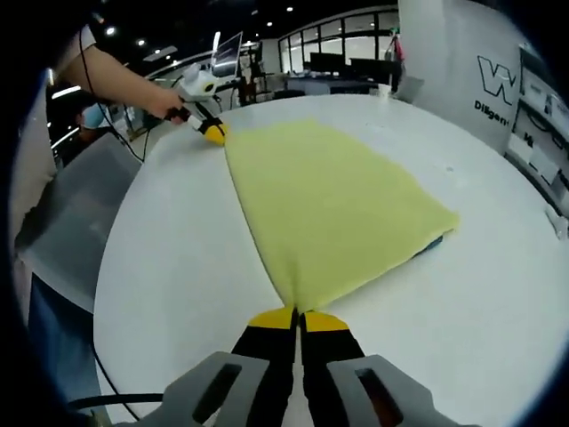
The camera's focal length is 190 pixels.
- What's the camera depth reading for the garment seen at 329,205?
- 18.9 cm
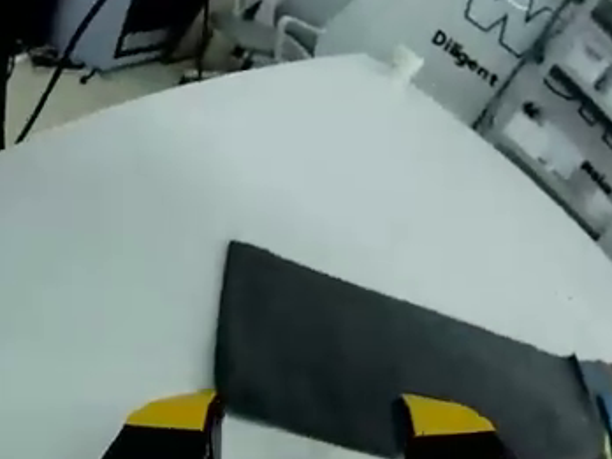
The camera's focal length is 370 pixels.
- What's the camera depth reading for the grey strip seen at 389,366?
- 18.1 cm
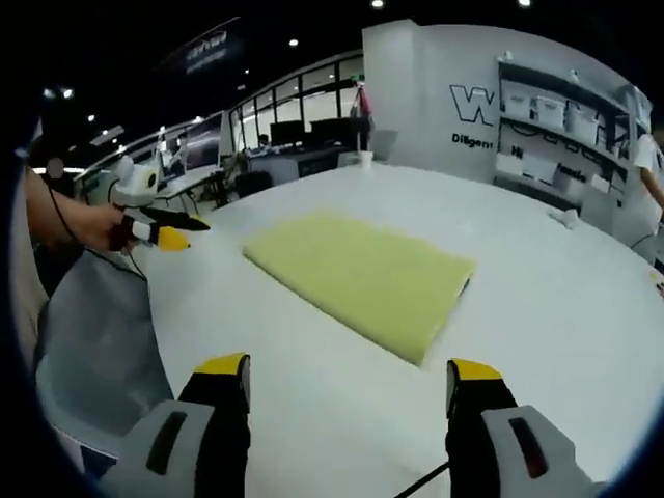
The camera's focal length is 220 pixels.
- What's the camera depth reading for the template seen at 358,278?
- 32.0 cm
